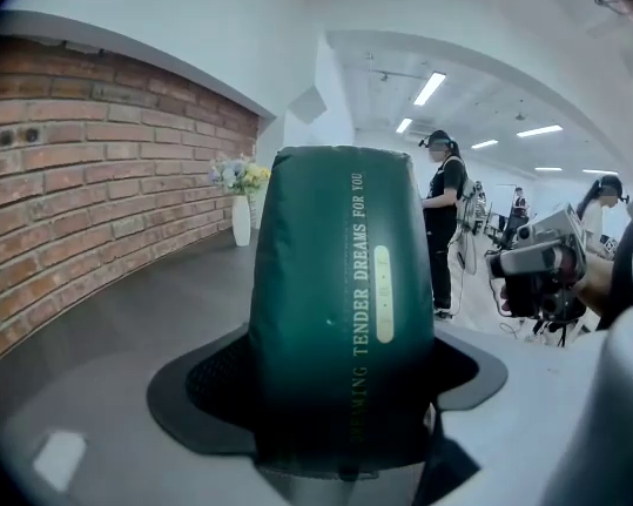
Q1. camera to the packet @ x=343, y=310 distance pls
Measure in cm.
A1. The packet @ x=343, y=310 is at a depth of 7.7 centimetres.

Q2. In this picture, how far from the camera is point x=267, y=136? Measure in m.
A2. From the viewpoint of this photo, point x=267, y=136 is 0.939 metres away.

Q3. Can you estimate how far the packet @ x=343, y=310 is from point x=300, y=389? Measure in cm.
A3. The distance separating point x=300, y=389 and the packet @ x=343, y=310 is roughly 4.3 centimetres.

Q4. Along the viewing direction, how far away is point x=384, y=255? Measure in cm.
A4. In camera coordinates, point x=384, y=255 has a depth of 8.1 centimetres.

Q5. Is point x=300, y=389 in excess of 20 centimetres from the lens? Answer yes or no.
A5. No

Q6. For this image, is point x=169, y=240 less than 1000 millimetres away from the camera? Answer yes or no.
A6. Yes

